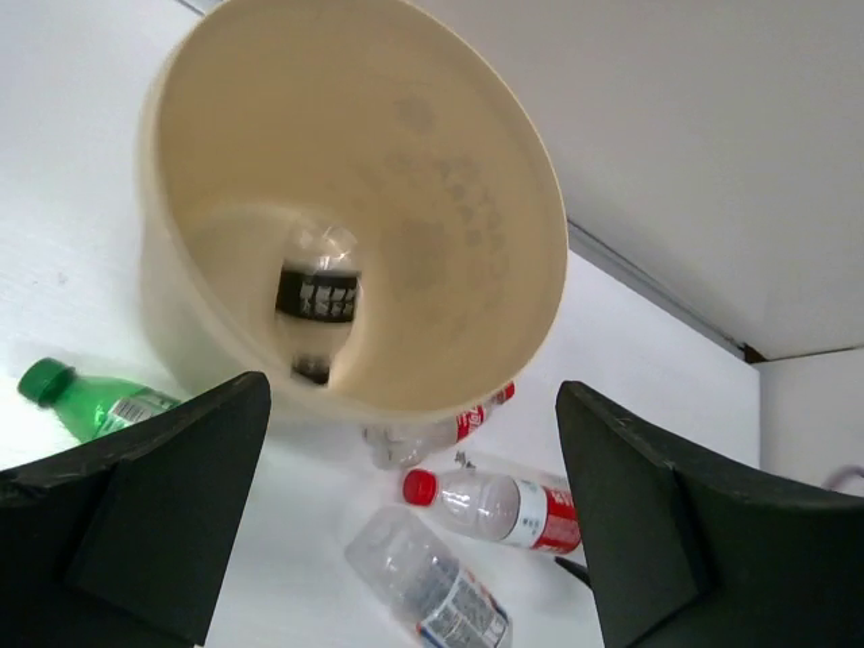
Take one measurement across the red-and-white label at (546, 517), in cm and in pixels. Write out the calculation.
Real size ≈ 5.9 cm
Edges: (539, 549), (553, 489)
Size in pixels = √((553 − 539)² + (549 − 489)²) = 62 px
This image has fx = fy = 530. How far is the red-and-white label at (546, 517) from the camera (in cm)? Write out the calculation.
Distance = focal length × real size / size in pixels = 530 × 5.9 / 62 = 50.4 cm
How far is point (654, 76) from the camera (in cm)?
50.3
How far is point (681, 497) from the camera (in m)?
0.077
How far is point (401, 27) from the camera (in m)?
0.312
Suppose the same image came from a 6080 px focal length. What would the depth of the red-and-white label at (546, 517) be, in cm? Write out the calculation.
Distance = focal length × real size / size in pixels = 6080 × 5.9 / 62 = 578.6 cm
